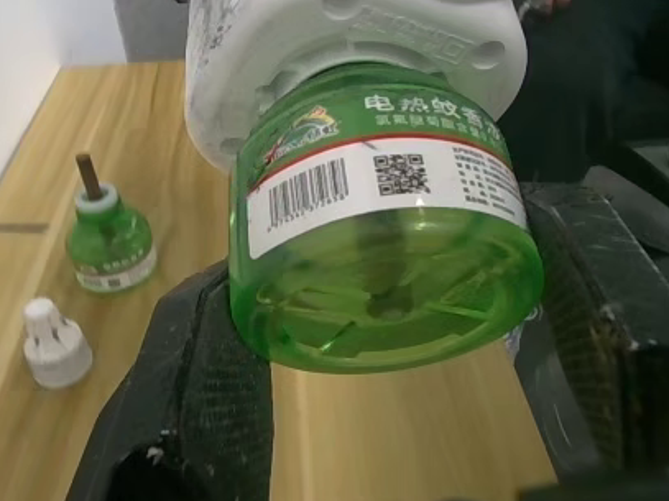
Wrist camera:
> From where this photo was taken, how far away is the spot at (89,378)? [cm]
30.9 centimetres
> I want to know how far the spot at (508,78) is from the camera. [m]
0.103 metres
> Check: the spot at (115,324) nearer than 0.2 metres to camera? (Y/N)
N
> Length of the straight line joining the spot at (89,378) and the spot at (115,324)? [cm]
3.2 centimetres
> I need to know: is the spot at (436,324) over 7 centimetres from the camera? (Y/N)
Y
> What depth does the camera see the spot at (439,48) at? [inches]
3.8 inches
